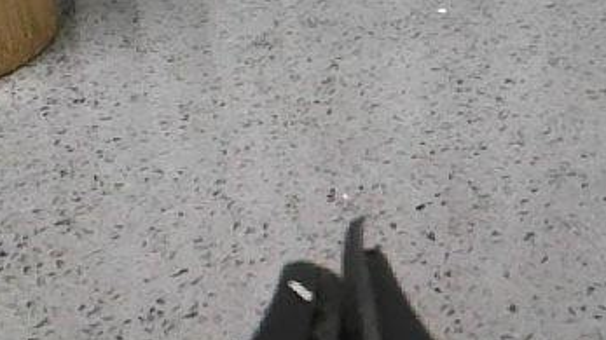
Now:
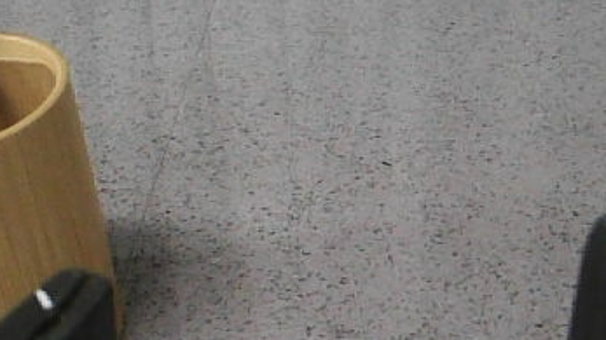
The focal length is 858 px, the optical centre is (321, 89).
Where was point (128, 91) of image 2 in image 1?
out of view
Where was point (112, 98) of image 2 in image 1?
out of view
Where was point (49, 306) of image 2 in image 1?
on the gripper
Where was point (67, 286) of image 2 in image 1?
on the gripper
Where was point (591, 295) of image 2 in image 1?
on the gripper
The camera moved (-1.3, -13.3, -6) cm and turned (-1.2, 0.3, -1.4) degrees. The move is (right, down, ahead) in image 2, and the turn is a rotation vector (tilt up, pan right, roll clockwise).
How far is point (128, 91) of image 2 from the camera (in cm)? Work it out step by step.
Match in image 1: out of view, so can't triangulate
Depth by eye: about 53.5 cm
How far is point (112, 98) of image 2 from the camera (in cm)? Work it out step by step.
Match in image 1: out of view, so can't triangulate
Depth by eye: about 52.8 cm
